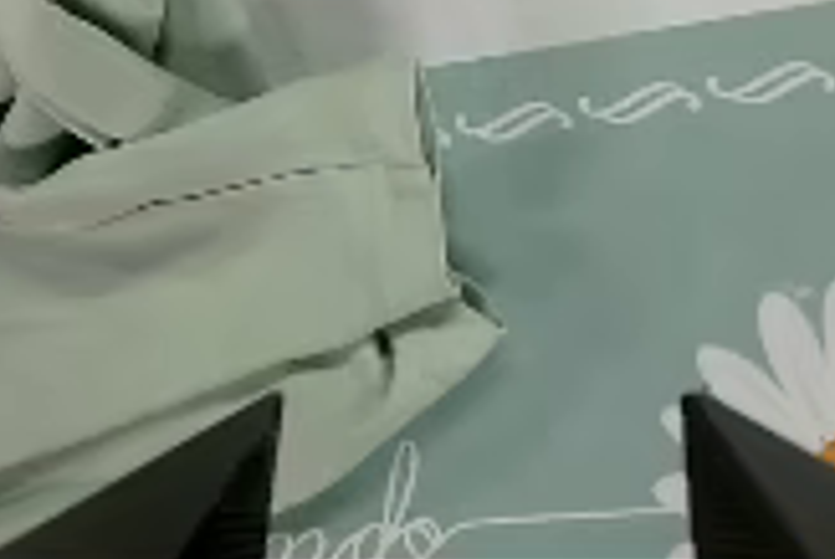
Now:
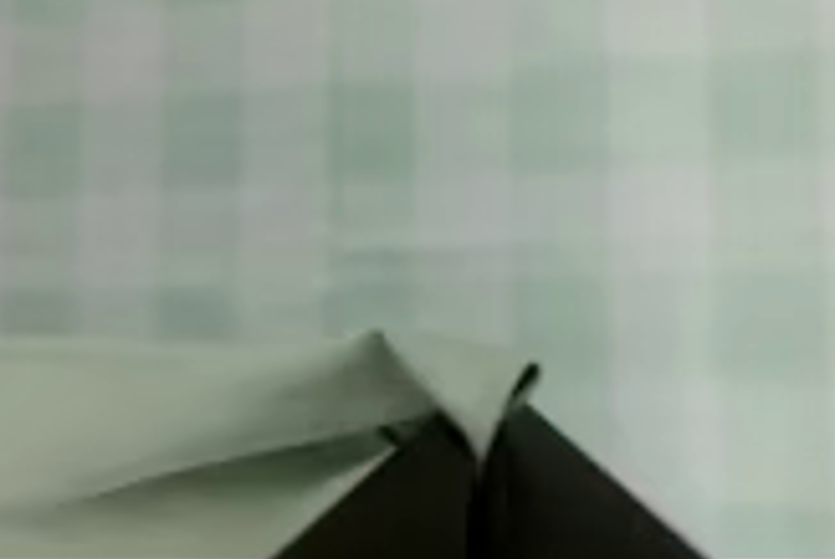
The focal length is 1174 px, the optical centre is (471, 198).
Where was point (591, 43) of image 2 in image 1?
out of view
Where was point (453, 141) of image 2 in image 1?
out of view
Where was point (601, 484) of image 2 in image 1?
on the gripper
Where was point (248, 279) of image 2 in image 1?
out of view
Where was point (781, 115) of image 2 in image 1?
out of view
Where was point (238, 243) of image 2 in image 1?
out of view
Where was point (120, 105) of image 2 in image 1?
out of view
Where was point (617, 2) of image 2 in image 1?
out of view
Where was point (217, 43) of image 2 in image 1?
out of view
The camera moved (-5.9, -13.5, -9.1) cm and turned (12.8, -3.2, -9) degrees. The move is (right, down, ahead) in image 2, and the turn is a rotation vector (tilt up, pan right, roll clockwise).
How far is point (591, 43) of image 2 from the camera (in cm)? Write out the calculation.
In image 1: out of view, so can't triangulate
Depth by eye ≈ 46.6 cm
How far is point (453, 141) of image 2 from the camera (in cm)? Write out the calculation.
In image 1: out of view, so can't triangulate
Depth by eye ≈ 47.5 cm
